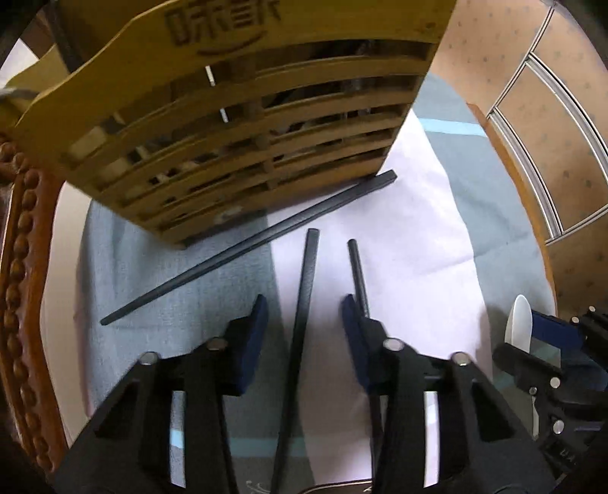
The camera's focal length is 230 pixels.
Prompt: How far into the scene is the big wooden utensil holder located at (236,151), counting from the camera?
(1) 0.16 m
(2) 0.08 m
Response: 2

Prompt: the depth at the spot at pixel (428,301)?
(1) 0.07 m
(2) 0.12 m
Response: 2

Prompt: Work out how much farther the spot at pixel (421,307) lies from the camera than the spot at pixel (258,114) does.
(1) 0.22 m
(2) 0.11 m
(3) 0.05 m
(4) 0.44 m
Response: 3

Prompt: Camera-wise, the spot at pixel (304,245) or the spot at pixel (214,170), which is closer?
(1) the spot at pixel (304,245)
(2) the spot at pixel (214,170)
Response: 2

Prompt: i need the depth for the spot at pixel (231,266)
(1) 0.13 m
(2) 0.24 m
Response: 1

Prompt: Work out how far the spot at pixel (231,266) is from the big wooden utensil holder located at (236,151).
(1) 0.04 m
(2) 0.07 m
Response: 2

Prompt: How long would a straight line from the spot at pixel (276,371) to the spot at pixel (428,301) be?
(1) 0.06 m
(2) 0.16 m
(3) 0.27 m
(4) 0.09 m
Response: 4

